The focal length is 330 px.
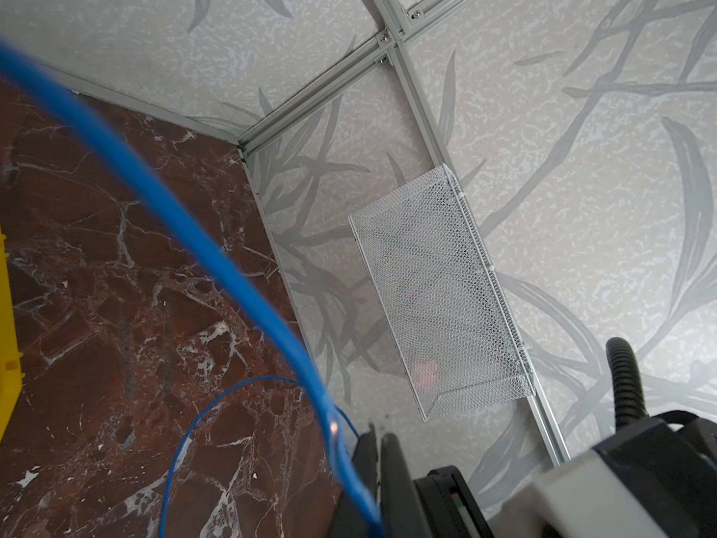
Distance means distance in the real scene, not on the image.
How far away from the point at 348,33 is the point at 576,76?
1.272ft

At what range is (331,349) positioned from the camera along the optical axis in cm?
73.1

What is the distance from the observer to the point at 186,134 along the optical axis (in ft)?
1.920

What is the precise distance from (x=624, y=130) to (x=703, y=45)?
0.443ft

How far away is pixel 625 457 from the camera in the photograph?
0.077 meters

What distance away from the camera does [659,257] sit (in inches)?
18.75

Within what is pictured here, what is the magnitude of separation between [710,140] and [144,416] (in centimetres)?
81.4

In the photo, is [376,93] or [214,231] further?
[376,93]

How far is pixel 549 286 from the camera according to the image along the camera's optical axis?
0.544m

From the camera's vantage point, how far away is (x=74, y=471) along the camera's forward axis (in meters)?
0.321

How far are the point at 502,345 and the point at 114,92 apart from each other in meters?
0.703

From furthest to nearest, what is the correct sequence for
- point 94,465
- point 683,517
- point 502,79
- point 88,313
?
point 502,79 > point 88,313 > point 94,465 > point 683,517

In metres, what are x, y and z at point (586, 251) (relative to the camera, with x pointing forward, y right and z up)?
(0.517, 0.375, 0.028)

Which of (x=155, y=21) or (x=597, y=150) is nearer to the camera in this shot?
(x=155, y=21)

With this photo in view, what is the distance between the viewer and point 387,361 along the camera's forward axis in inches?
26.78

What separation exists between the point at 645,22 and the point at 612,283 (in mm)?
370

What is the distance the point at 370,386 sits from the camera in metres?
0.700

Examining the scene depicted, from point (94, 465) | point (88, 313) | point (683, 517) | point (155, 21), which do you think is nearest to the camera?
point (683, 517)

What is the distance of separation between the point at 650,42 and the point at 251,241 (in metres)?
0.709

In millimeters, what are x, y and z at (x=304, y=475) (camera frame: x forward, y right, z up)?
(543, -84, -311)

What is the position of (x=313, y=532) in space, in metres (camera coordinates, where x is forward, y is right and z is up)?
(0.522, -0.067, -0.380)

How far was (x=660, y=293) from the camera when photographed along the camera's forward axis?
479 millimetres
